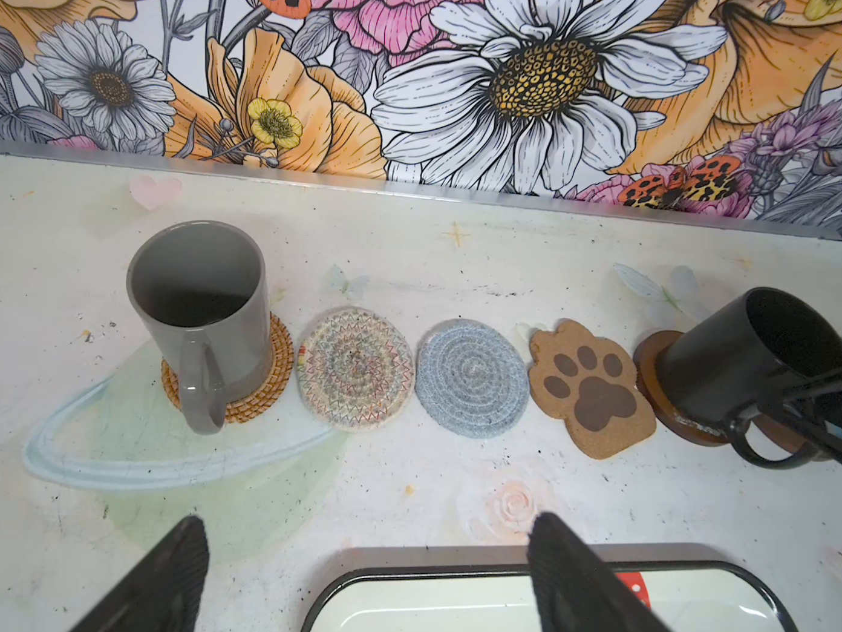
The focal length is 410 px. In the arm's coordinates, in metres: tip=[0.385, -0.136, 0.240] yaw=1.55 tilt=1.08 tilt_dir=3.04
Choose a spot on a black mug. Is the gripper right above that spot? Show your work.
Black mug: pixel (710, 370)
Going straight down, the gripper lands at: (322, 590)
Error right in the image ≈ 0.314 m
Error up in the image ≈ 0.141 m
Image right, in the arm's axes = (cos(yaw), sin(yaw)) = (cos(1.55), sin(1.55)) = (0.021, 1.000)
Image up, in the arm's axes = (-sin(yaw), cos(yaw)) = (-1.000, 0.021)
Move = error right · image right + error up · image up = 0.314 · (0.021, 1.000) + 0.141 · (-1.000, 0.021) = (-0.134, 0.317) m
New position = tip + move = (0.385, -0.136) + (-0.134, 0.317) = (0.251, 0.181) m
Length of the move = √((-0.134)² + 0.317²) = 0.344 m
Lined up (within 0.02 m)? 0.344 ≥ 0.02, so no
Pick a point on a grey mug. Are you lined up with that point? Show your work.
Grey mug: pixel (214, 335)
Going straight down, the gripper lands at: (322, 590)
Error right in the image ≈ -0.075 m
Error up in the image ≈ 0.115 m
Image right, in the arm's axes = (cos(yaw), sin(yaw)) = (cos(1.55), sin(1.55)) = (0.021, 1.000)
Image up, in the arm's axes = (-sin(yaw), cos(yaw)) = (-1.000, 0.021)
Move = error right · image right + error up · image up = -0.075 · (0.021, 1.000) + 0.115 · (-1.000, 0.021) = (-0.117, -0.073) m
New position = tip + move = (0.385, -0.136) + (-0.117, -0.073) = (0.268, -0.209) m
Length of the move = √((-0.117)² + (-0.073)²) = 0.138 m
Lined up (within 0.02 m)? 0.138 ≥ 0.02, so no
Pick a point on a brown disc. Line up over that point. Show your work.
Brown disc: pixel (250, 405)
Going straight down, the gripper lands at: (322, 590)
Error right in the image ≈ -0.064 m
Error up in the image ≈ 0.119 m
Image right, in the arm's axes = (cos(yaw), sin(yaw)) = (cos(1.55), sin(1.55)) = (0.021, 1.000)
Image up, in the arm's axes = (-sin(yaw), cos(yaw)) = (-1.000, 0.021)
Move = error right · image right + error up · image up = -0.064 · (0.021, 1.000) + 0.119 · (-1.000, 0.021) = (-0.120, -0.062) m
New position = tip + move = (0.385, -0.136) + (-0.120, -0.062) = (0.265, -0.198) m
Length of the move = √((-0.120)² + (-0.062)²) = 0.135 m
Already lined up (within 0.02 m)? 0.135 ≥ 0.02, so no
